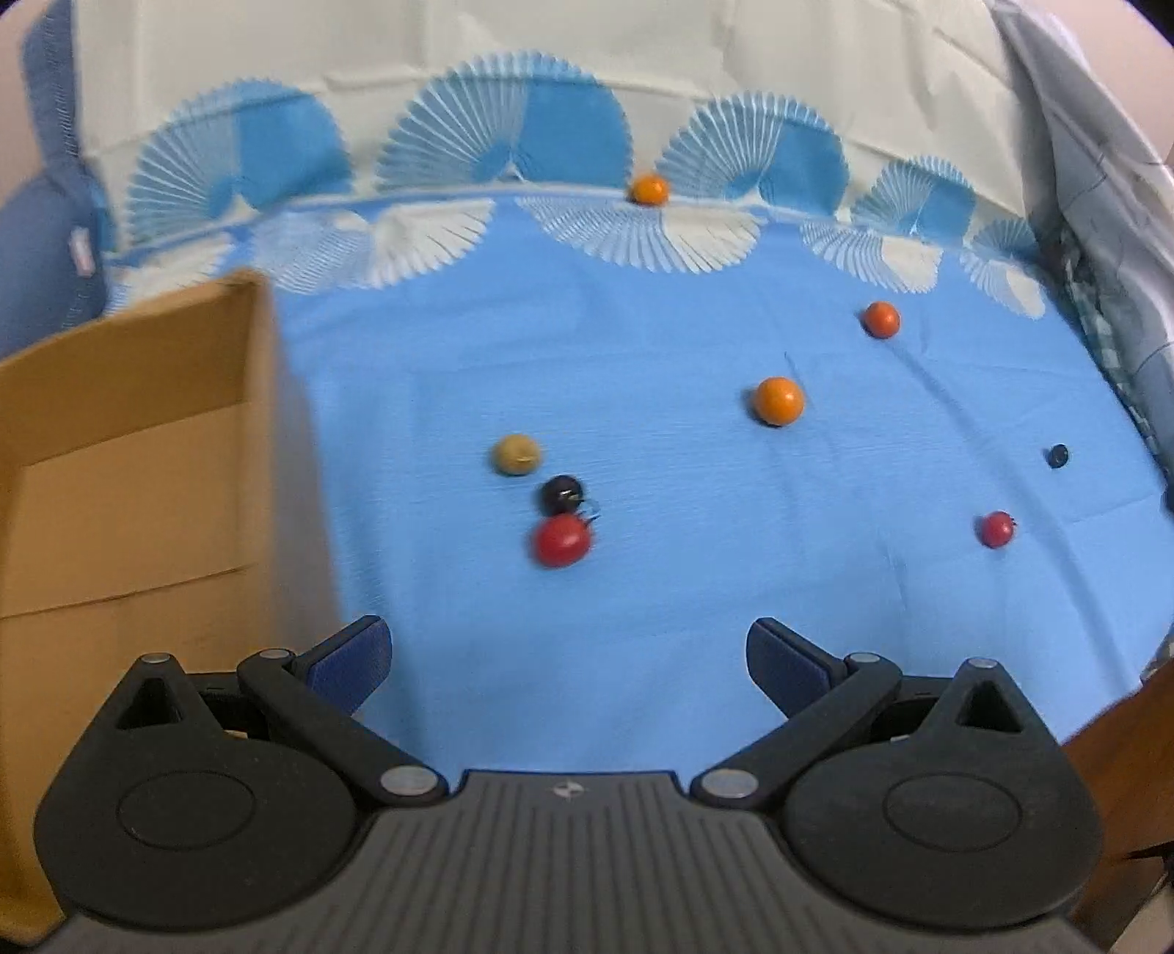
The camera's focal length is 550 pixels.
**Question:** left or right: which way must the cardboard box at x=161, y=514 shift to be centred horizontally in the frame?
**Answer:** right

**Question:** For the red fruit at x=564, y=538 to end up at the cardboard box at x=161, y=514, does it shift right or left?
**Answer:** left

**Question:** Is the red fruit at x=564, y=538 narrow enough to fit between fingers that open to 20 millimeters? Write 1 for yes and 0 for no.
**Answer:** 0

